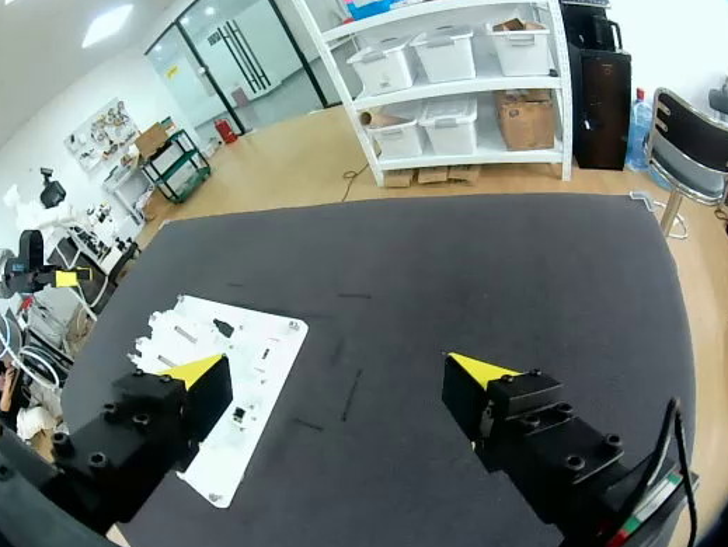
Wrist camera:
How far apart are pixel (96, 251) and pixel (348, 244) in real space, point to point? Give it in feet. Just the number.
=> 11.5
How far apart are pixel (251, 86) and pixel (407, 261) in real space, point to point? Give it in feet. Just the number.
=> 11.8
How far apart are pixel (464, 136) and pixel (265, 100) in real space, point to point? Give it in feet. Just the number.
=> 9.2
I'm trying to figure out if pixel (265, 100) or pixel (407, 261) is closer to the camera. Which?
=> pixel (407, 261)
